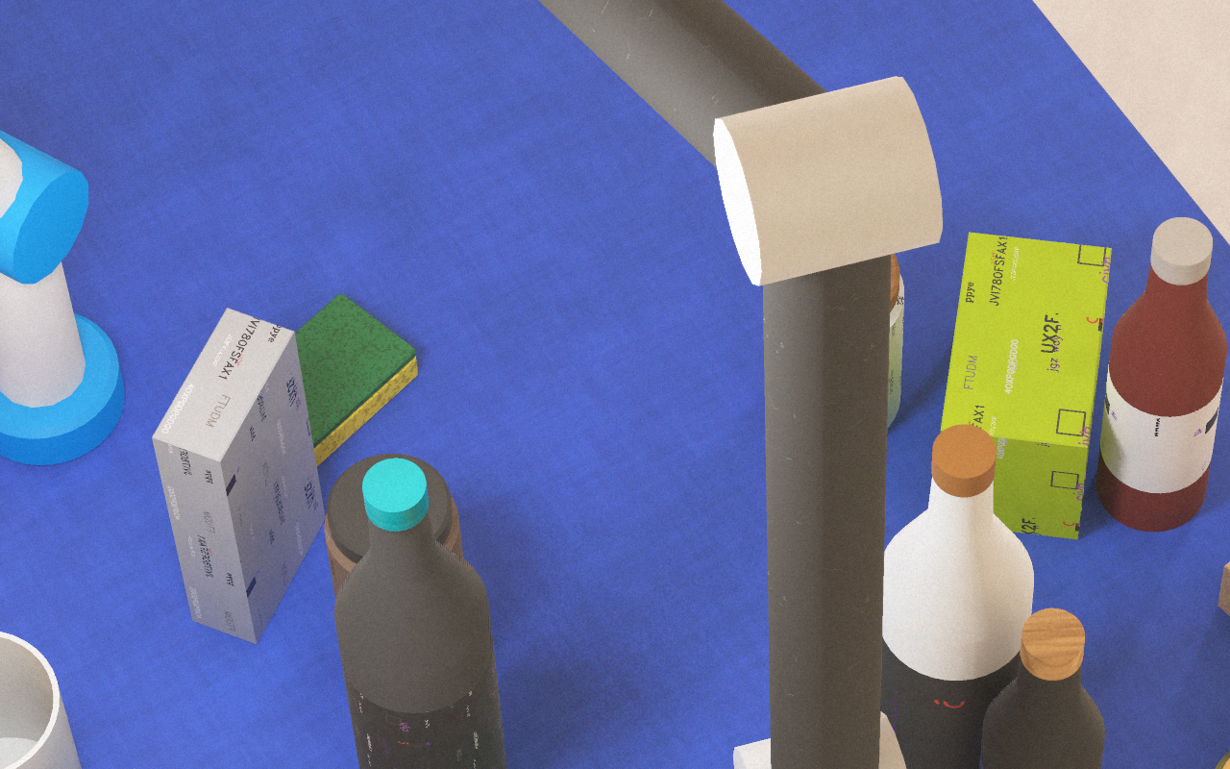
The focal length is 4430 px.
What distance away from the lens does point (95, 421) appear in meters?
2.431

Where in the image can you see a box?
(240, 475)

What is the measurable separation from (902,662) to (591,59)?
0.540m

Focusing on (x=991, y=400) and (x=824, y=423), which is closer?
(x=824, y=423)

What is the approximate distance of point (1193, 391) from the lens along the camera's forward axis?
228.8 centimetres

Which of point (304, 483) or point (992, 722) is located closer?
point (992, 722)

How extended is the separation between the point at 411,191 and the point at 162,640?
0.320m

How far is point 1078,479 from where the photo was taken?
234.8 cm

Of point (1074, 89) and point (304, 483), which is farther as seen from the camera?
point (1074, 89)

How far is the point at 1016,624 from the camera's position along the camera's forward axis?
2162 mm

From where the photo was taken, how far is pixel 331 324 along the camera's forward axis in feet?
8.077

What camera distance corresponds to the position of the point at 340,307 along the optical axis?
8.097 feet

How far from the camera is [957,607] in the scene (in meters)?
2.141

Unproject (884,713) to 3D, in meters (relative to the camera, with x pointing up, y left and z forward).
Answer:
(-0.167, -0.137, 2.253)

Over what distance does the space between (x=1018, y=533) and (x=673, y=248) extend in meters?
0.268

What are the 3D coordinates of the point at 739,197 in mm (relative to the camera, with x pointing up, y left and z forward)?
(74, -49, 1743)

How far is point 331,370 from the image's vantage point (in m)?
2.445

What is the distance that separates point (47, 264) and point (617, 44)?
0.545m
